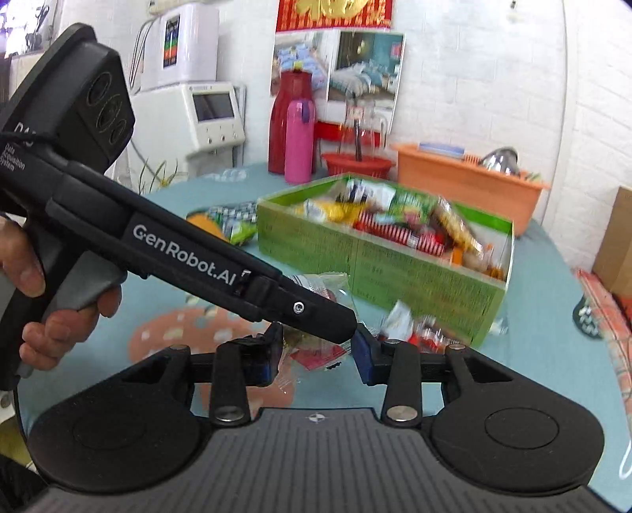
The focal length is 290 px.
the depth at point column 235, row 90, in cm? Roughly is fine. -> 79
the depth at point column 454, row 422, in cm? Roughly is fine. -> 5
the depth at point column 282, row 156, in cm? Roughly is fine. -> 68
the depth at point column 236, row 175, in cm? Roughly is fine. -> 70
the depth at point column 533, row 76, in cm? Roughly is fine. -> 44
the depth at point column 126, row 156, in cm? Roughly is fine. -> 88
